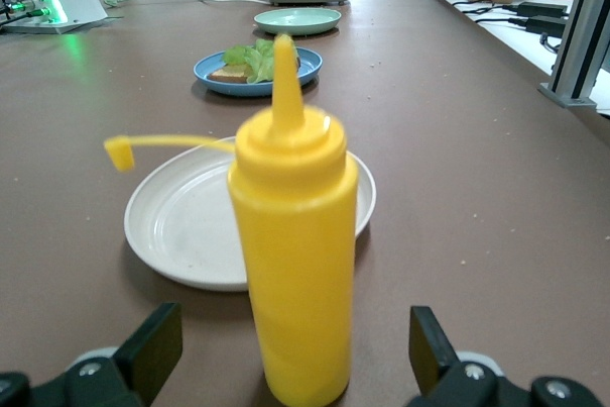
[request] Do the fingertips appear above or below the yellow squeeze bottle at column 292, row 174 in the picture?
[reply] Below.
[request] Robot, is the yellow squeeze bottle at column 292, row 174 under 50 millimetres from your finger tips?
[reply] No.
